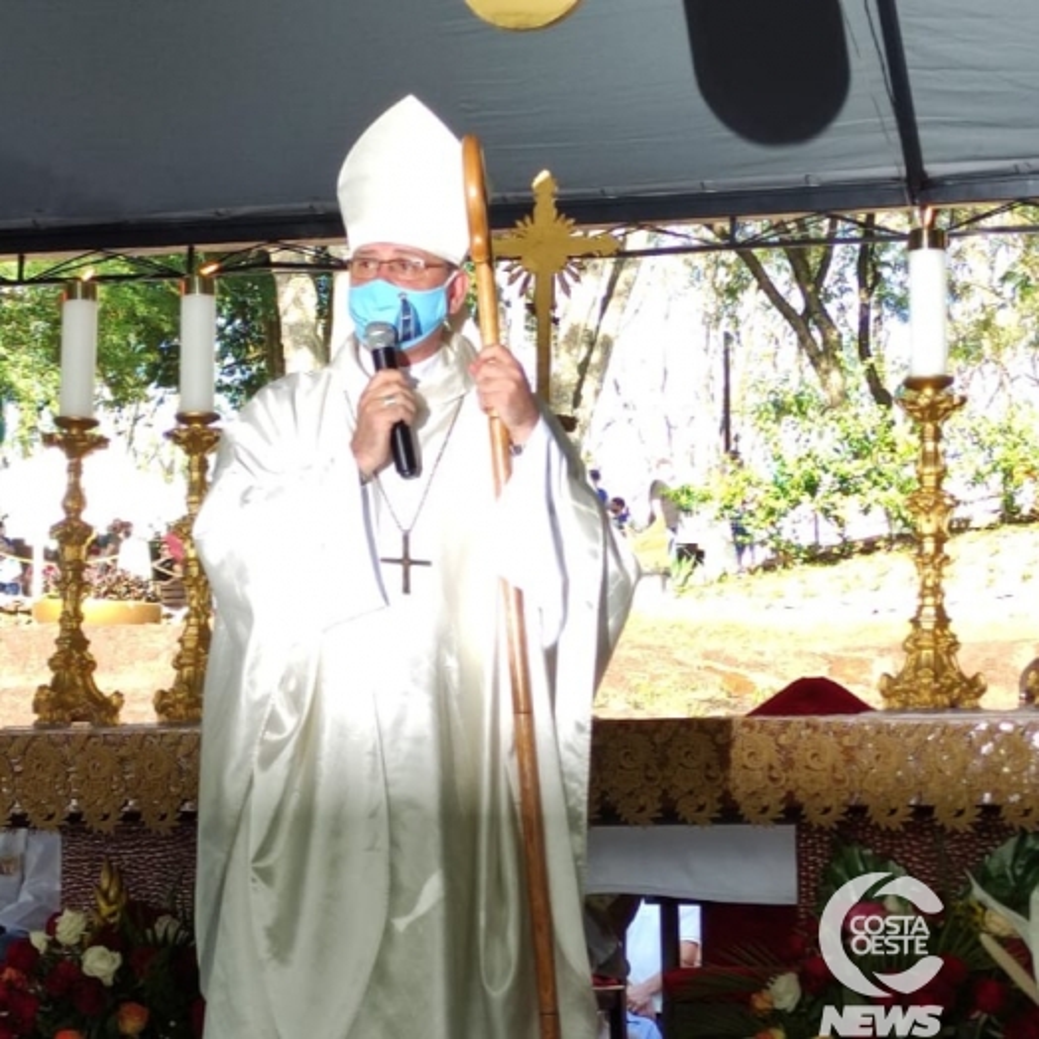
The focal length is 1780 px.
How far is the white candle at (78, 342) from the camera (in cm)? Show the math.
Opposite edges: (80, 281), (76, 419)
Real size ≈ 36.0 cm
Size in the image = √((80 − 76)² + (419 − 281)²) = 138 px
Distance from the camera = focal length × real size / size in the image = 1780 × 36.0 / 138 = 464.3 cm
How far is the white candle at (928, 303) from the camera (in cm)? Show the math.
Opposite edges: (927, 230), (929, 378)
Real size ≈ 37.0 cm
Size in the image = √((929 − 927)² + (378 − 230)²) = 148 px
Distance from the camera = focal length × real size / size in the image = 1780 × 37.0 / 148 = 445.0 cm
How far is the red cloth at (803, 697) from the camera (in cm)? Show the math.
Opposite edges: (749, 712), (873, 708)
Real size ≈ 29.4 cm
Size in the image = √((873 − 749)² + (712 − 708)²) = 124 px
Distance from the camera = focal length × real size / size in the image = 1780 × 29.4 / 124 = 422.0 cm
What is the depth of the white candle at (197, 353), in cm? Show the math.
Opposite edges: (198, 275), (196, 415)
Real size ≈ 36.0 cm
Size in the image = √((198 − 196)² + (415 − 275)²) = 140 px
Distance from the camera = focal length × real size / size in the image = 1780 × 36.0 / 140 = 457.7 cm
